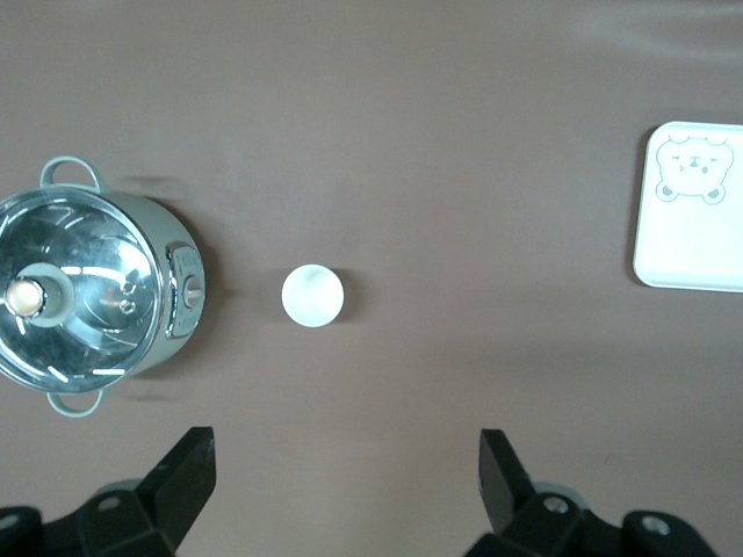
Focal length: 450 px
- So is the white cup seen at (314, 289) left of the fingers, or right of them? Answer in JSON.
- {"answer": "left"}
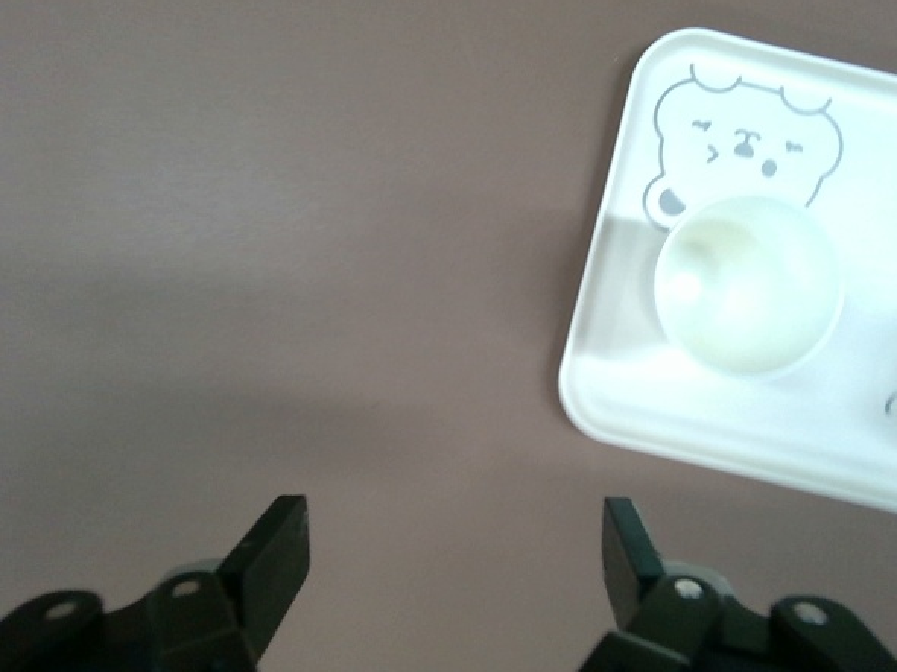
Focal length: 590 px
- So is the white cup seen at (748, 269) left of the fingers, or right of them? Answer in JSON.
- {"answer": "right"}
